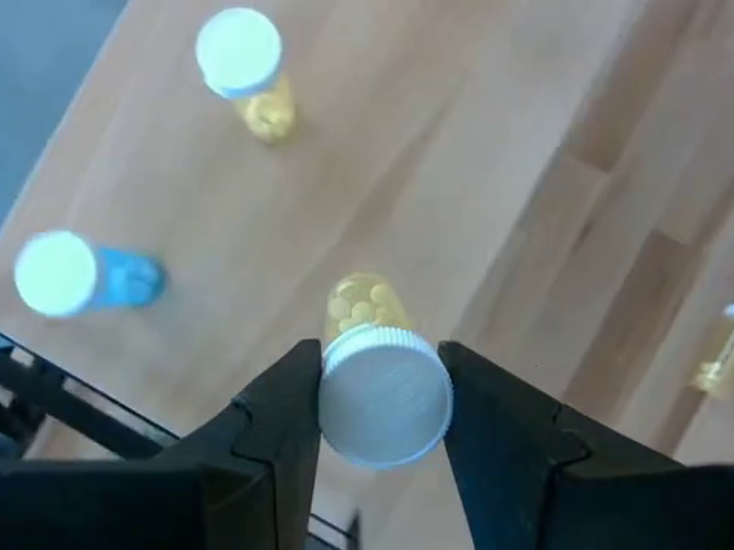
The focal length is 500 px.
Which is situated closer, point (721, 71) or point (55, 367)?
point (55, 367)

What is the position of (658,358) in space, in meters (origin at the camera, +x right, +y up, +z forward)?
(0.205, -0.059, 0.356)

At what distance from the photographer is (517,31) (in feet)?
0.702

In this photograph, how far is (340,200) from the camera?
0.688ft

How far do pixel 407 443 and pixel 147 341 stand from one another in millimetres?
156

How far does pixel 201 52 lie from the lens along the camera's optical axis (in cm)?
15.4

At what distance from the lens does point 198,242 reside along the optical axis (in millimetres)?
209

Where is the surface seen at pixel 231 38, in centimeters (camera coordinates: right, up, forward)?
(-4.3, 7.4, 15.4)

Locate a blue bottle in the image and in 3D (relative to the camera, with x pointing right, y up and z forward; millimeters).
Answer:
[81,275], at (-89, 0, 149)

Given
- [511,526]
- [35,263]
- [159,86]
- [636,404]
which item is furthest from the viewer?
[636,404]

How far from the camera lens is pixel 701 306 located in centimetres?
35.8

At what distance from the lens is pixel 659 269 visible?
35.9 centimetres

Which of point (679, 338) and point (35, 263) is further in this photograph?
point (679, 338)

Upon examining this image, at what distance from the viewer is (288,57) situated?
21.0 centimetres

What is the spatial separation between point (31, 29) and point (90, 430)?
1.401 meters

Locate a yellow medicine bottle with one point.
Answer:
[364, 306]

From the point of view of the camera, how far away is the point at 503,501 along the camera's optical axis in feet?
0.245

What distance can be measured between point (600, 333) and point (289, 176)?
260mm

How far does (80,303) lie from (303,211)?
0.094 m
